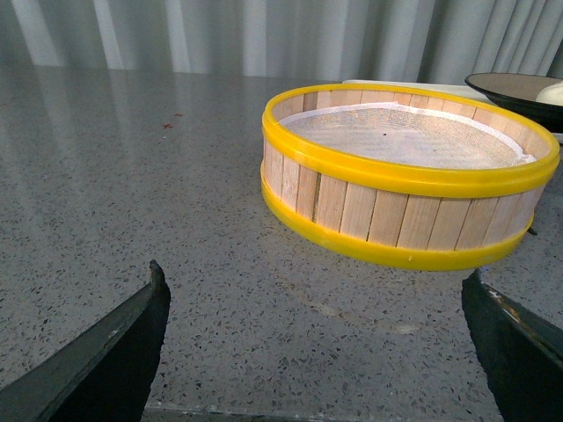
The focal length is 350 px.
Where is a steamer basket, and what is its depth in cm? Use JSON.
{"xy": [391, 214], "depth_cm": 20.3}
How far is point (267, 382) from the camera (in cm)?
15.1
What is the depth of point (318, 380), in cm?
15.3
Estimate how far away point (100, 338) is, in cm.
7.2
